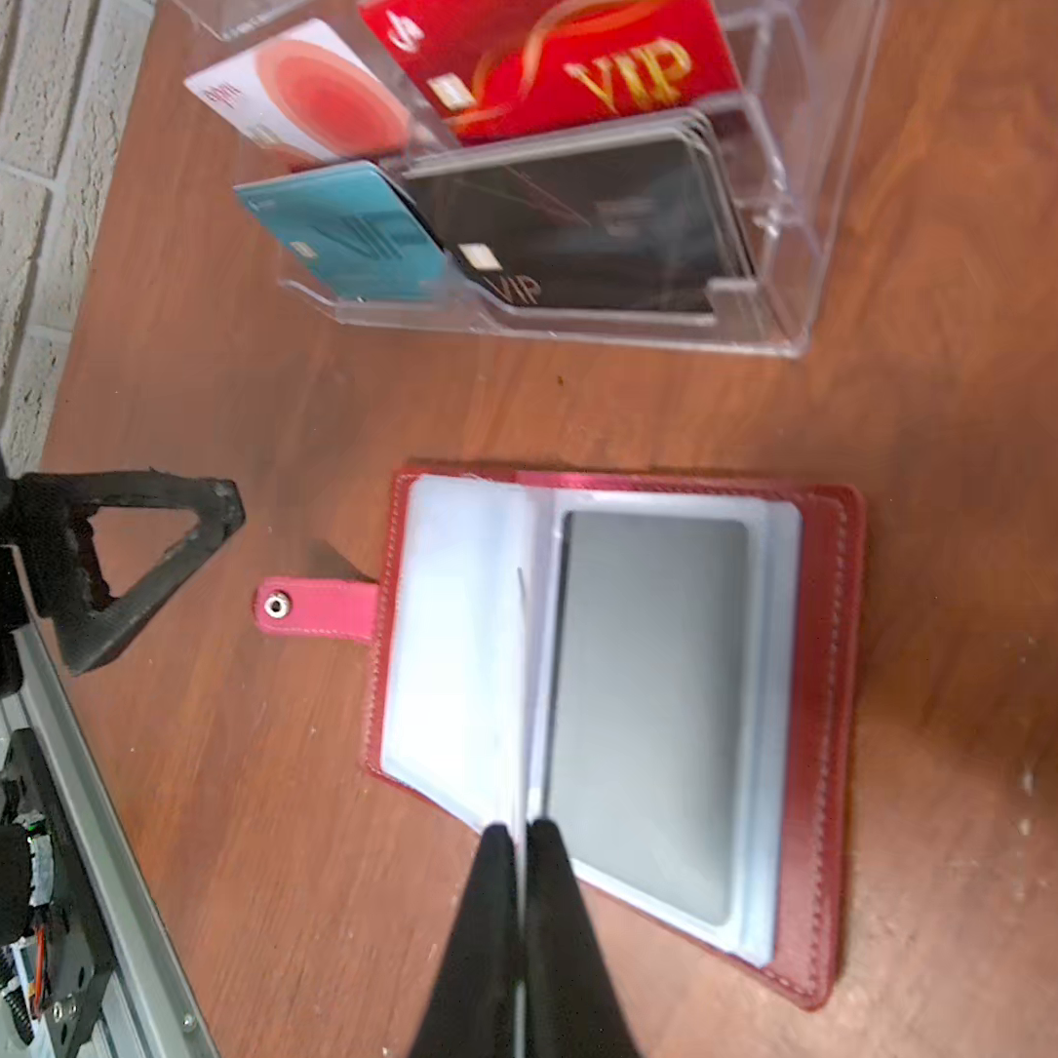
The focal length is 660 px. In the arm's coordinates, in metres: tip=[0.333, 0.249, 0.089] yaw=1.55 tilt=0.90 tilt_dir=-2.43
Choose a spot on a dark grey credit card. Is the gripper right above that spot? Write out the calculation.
Dark grey credit card: at (644, 705)
Where the gripper would land: (720, 758)
Gap right in the image ≈ -0.020 m
Gap up in the image ≈ 0.010 m
Image right, in the arm's axes = (cos(yaw), sin(yaw)) = (cos(1.55), sin(1.55)) = (0.021, 1.000)
Image up, in the arm's axes = (-sin(yaw), cos(yaw)) = (-1.000, 0.021)
Move = gap right × image right + gap up × image up = -0.020 × (0.021, 1.000) + 0.010 × (-1.000, 0.021) = (-0.010, -0.020) m
Goal = tip + move = (0.333, 0.249) + (-0.010, -0.020) = (0.323, 0.229) m
Length of the move = √((-0.010)² + (-0.020)²) = 0.022 m
Lined up (within 0.02 m)? 0.022 ≥ 0.02, so no
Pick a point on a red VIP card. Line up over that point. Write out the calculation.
Red VIP card: at (553, 24)
Where the gripper would land: (720, 758)
Gap right in the image ≈ -0.011 m
Gap up in the image ≈ 0.151 m
Image right, in the arm's axes = (cos(yaw), sin(yaw)) = (cos(1.55), sin(1.55)) = (0.021, 1.000)
Image up, in the arm's axes = (-sin(yaw), cos(yaw)) = (-1.000, 0.021)
Move = gap right × image right + gap up × image up = -0.011 × (0.021, 1.000) + 0.151 × (-1.000, 0.021) = (-0.151, -0.008) m
Goal = tip + move = (0.333, 0.249) + (-0.151, -0.008) = (0.182, 0.241) m
Length of the move = √((-0.151)² + (-0.008)²) = 0.151 m
Lined up before the move (within 0.02 m)? 0.151 ≥ 0.02, so no
